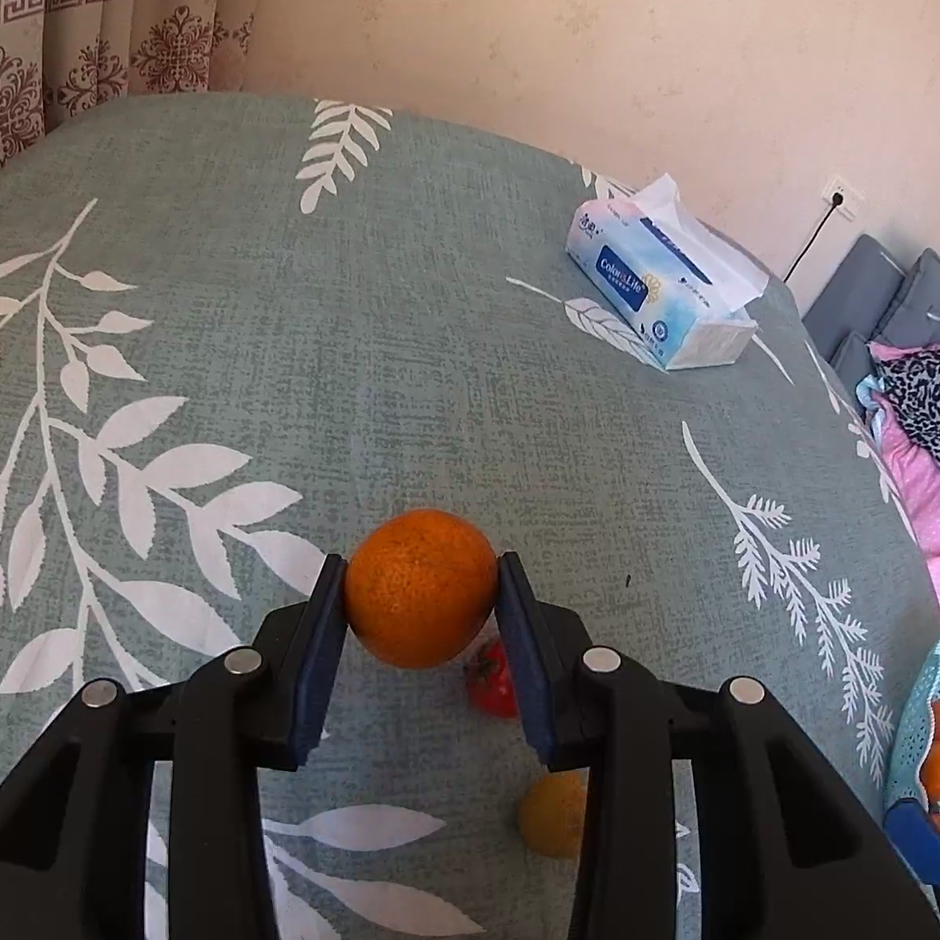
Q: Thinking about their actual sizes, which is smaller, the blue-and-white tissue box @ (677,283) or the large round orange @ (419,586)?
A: the large round orange
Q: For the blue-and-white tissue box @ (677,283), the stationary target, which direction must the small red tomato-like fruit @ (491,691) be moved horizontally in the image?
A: right
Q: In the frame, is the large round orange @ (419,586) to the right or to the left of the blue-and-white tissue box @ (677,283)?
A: left
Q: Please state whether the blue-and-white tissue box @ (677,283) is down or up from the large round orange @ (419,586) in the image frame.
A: up
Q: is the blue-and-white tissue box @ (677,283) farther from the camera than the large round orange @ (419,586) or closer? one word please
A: farther
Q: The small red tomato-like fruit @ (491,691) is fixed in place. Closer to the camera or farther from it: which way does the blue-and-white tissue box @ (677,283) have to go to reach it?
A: closer
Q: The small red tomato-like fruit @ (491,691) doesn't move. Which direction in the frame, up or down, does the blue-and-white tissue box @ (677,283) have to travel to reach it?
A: down
